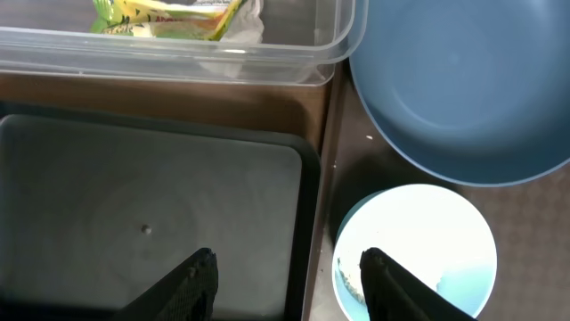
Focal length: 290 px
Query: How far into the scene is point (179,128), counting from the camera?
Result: 23.6 centimeters
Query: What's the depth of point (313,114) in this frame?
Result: 24.3 centimeters
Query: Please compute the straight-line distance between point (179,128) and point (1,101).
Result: 14.0 centimeters
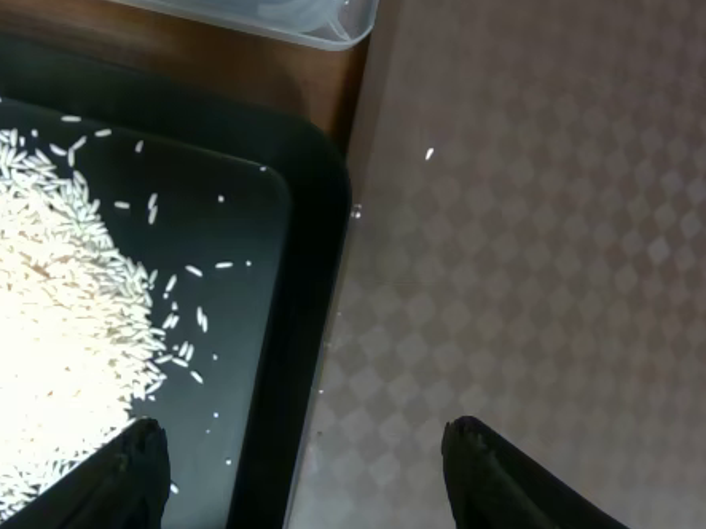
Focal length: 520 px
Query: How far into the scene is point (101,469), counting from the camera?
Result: 6.9 centimeters
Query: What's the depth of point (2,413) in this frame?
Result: 16.8 centimeters
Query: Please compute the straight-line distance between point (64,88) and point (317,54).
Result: 9.8 centimeters
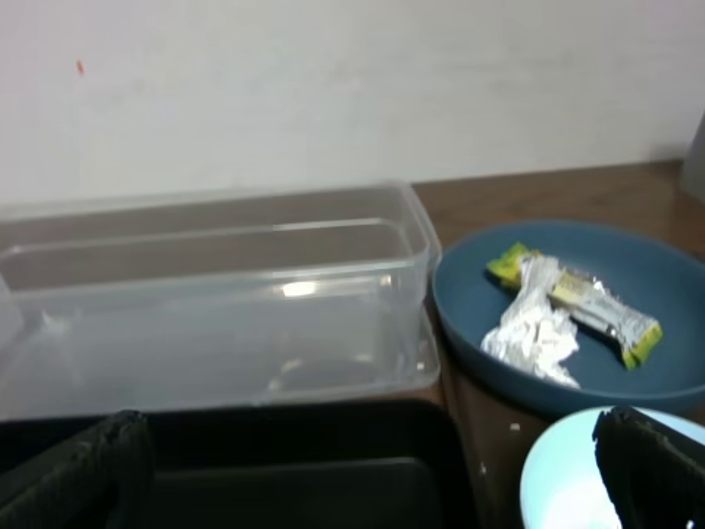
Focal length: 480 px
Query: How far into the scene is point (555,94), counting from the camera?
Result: 58.6 centimeters
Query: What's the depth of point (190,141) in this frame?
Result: 56.8 centimeters
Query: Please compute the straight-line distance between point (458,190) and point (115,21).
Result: 42.0 centimeters
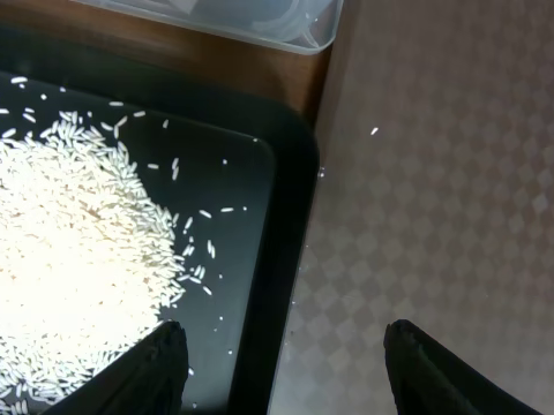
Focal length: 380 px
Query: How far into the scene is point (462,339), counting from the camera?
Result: 24.1 centimeters
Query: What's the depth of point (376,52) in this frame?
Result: 22.0 centimeters
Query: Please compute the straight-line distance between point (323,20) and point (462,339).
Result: 21.5 centimeters
